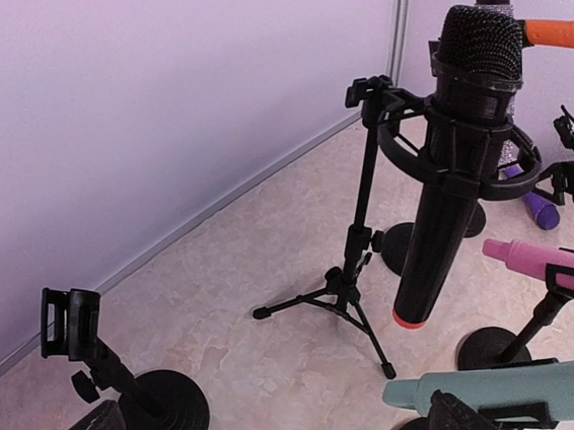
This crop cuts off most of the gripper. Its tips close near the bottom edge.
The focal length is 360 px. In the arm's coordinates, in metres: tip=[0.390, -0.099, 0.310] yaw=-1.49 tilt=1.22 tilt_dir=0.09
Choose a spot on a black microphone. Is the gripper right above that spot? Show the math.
Black microphone: at (478, 58)
Where the gripper would land: below the image
Error right in the image: about 0.097 m
Error up in the image: about 0.121 m
Image right, in the arm's axes = (cos(yaw), sin(yaw)) = (cos(-1.49), sin(-1.49)) = (0.081, -0.997)
Image up, in the arm's axes = (-sin(yaw), cos(yaw)) = (0.997, 0.081)
Move = error right * image right + error up * image up = 0.097 * (0.081, -0.997) + 0.121 * (0.997, 0.081) = (0.128, -0.087) m
Goal = tip + move = (0.390, -0.099) + (0.128, -0.087) = (0.518, -0.186) m
Length of the move = sqrt(0.128^2 + (-0.087)^2) = 0.155 m
Lined up (within 0.02 m)? 0.155 >= 0.02, so no
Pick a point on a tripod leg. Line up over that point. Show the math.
Tripod leg: at (262, 313)
Where the gripper would land: below the image
Error right in the image: about -0.028 m
Error up in the image: about 0.220 m
Image right, in the arm's axes = (cos(yaw), sin(yaw)) = (cos(-1.49), sin(-1.49)) = (0.081, -0.997)
Image up, in the arm's axes = (-sin(yaw), cos(yaw)) = (0.997, 0.081)
Move = error right * image right + error up * image up = -0.028 * (0.081, -0.997) + 0.220 * (0.997, 0.081) = (0.217, 0.046) m
Goal = tip + move = (0.390, -0.099) + (0.217, 0.046) = (0.607, -0.053) m
Length of the move = sqrt(0.217^2 + 0.046^2) = 0.222 m
Lined up to begin with (within 0.02 m)? 0.222 >= 0.02, so no
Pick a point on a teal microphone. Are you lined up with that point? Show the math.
Teal microphone: at (566, 385)
Where the gripper would land: below the image
Error right in the image: about 0.148 m
Error up in the image: about 0.007 m
Image right, in the arm's axes = (cos(yaw), sin(yaw)) = (cos(-1.49), sin(-1.49)) = (0.081, -0.997)
Image up, in the arm's axes = (-sin(yaw), cos(yaw)) = (0.997, 0.081)
Move = error right * image right + error up * image up = 0.148 * (0.081, -0.997) + 0.007 * (0.997, 0.081) = (0.019, -0.147) m
Goal = tip + move = (0.390, -0.099) + (0.019, -0.147) = (0.409, -0.246) m
Length of the move = sqrt(0.019^2 + (-0.147)^2) = 0.148 m
Lined up (within 0.02 m)? 0.148 >= 0.02, so no
